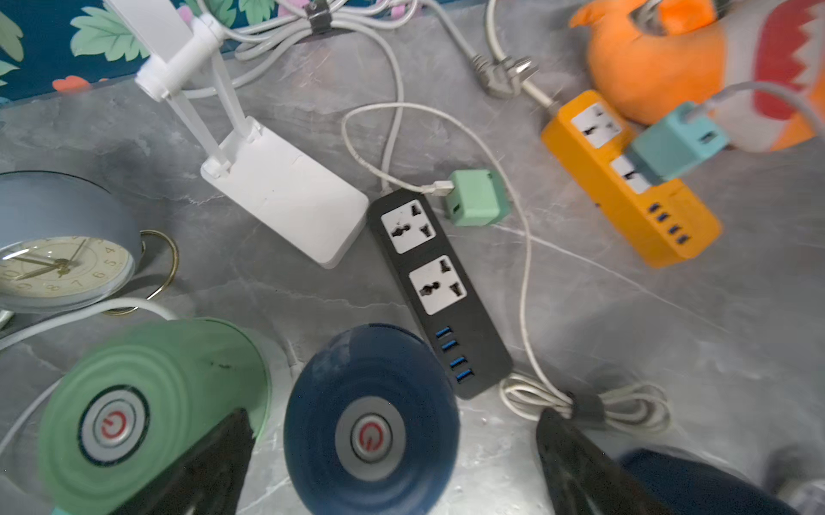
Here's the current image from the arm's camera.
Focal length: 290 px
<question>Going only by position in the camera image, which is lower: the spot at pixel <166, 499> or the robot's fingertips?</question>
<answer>the spot at pixel <166, 499></answer>
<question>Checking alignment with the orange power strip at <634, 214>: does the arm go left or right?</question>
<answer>right</answer>
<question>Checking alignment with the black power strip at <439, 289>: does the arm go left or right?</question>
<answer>right</answer>
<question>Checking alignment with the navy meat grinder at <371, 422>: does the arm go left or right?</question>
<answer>left</answer>
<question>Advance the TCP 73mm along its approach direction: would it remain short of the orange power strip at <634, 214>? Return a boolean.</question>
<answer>true</answer>
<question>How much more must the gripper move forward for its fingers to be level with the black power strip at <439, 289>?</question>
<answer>roughly 12cm</answer>
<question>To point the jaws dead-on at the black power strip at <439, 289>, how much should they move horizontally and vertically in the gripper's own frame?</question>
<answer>3cm to the right, then 3cm down</answer>
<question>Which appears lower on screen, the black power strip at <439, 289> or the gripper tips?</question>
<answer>the gripper tips</answer>
